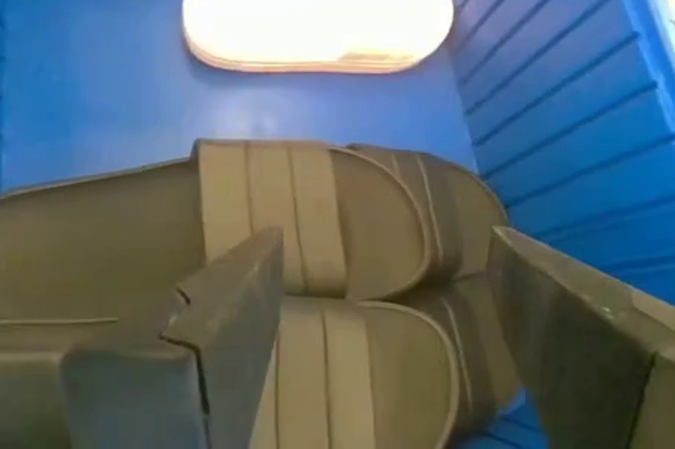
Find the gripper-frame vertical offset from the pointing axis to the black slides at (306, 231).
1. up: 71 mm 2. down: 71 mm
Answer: 2
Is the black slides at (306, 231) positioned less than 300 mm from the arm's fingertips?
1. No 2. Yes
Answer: 2
